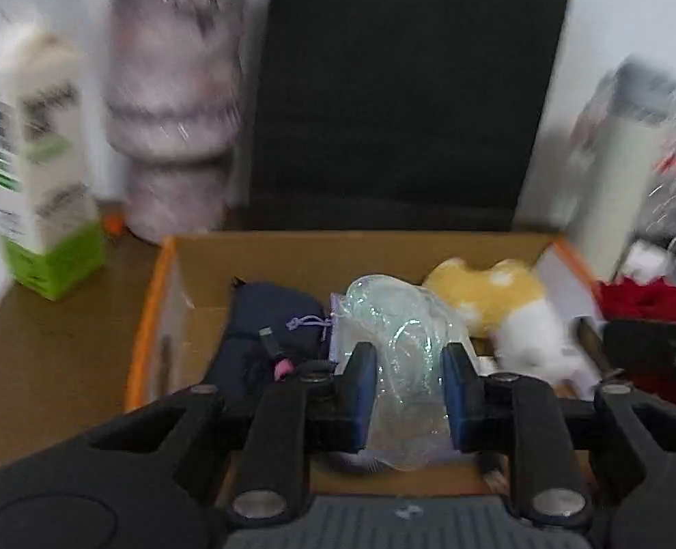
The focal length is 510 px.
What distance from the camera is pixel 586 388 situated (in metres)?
0.351

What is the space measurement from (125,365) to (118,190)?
0.266 m

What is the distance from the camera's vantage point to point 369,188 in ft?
1.514

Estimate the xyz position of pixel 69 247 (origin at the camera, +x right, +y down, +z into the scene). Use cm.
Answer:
(-23.2, -1.8, 39.5)

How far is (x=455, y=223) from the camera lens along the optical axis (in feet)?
1.575

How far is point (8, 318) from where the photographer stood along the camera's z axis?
14.63 inches

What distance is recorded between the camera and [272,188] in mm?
454

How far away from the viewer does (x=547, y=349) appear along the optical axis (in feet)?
1.137

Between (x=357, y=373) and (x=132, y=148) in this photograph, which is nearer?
(x=357, y=373)

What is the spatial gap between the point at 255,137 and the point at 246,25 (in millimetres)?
104

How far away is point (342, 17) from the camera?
0.375m

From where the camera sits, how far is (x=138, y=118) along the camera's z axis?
15.59 inches

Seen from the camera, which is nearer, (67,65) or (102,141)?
(67,65)

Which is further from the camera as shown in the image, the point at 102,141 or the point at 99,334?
the point at 102,141

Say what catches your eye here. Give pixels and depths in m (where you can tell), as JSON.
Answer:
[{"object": "milk carton", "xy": [37, 176], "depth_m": 0.340}, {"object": "crumpled clear plastic bag", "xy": [399, 340]}, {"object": "black paper bag", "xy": [410, 80], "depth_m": 0.406}, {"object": "dark blue pouch", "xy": [261, 321], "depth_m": 0.356}, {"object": "open cardboard box", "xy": [348, 251], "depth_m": 0.400}]

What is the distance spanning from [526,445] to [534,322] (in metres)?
0.311

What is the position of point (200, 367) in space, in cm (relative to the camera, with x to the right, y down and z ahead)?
(-10.0, 6.7, 35.6)

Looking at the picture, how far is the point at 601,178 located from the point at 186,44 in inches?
15.48
